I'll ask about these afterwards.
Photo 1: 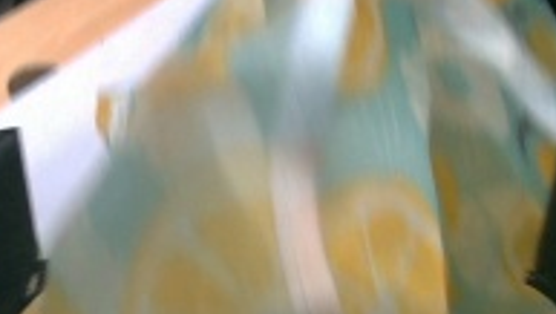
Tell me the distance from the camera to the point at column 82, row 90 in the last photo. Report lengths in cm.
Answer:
approximately 45.5 centimeters
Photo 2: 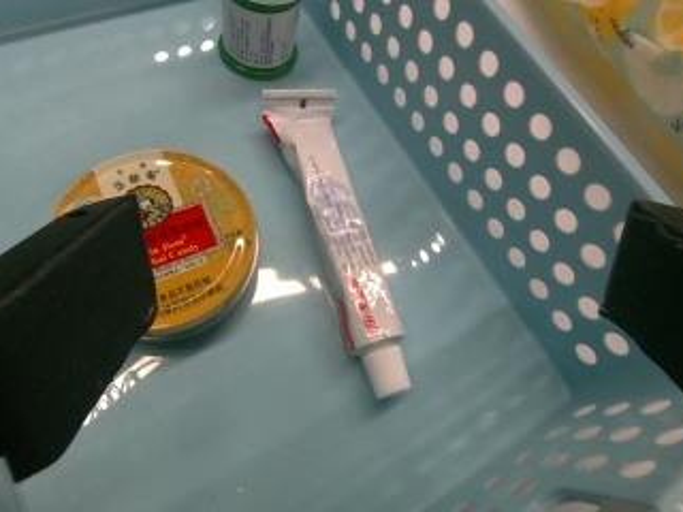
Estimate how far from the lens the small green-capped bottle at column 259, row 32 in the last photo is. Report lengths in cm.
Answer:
approximately 20.4 centimeters
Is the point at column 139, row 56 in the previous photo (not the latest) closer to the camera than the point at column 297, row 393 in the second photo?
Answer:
no
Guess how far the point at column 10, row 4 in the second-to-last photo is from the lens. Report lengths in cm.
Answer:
approximately 158.9 centimeters
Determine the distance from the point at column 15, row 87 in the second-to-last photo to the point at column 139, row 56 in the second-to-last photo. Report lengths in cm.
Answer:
approximately 9.8 centimeters
